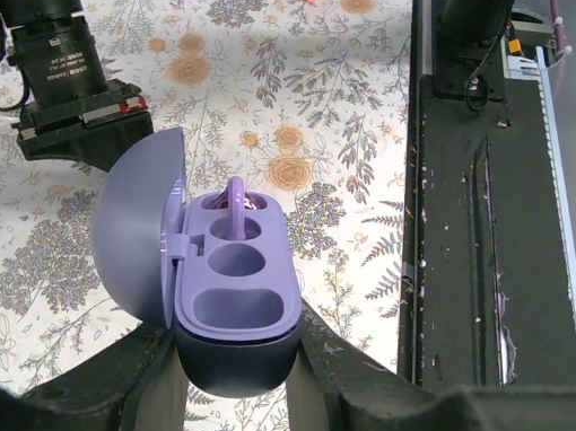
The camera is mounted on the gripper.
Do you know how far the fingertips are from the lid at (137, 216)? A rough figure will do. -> 6 cm
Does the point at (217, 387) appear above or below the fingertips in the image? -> below
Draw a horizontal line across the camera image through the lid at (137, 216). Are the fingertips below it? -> yes
